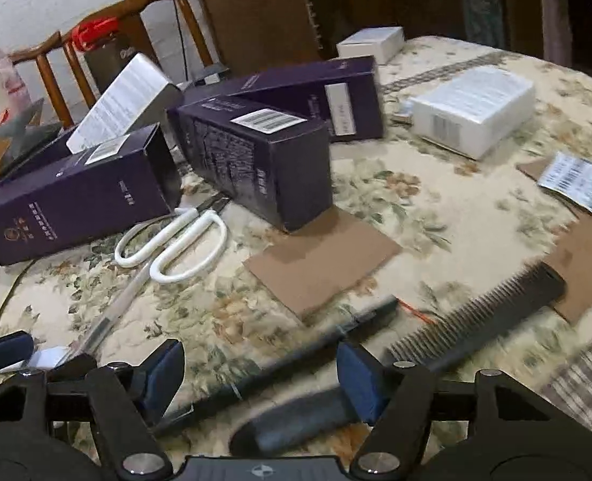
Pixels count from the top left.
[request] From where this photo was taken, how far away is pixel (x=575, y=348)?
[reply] 14.0 centimetres
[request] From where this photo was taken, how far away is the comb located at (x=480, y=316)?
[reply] 16.5 centimetres
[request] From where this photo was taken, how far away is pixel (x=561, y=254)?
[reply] 17.9 centimetres
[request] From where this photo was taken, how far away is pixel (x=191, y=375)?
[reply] 18.1 centimetres
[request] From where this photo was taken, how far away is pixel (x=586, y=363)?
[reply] 13.4 centimetres
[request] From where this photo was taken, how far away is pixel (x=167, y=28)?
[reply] 120.0 centimetres
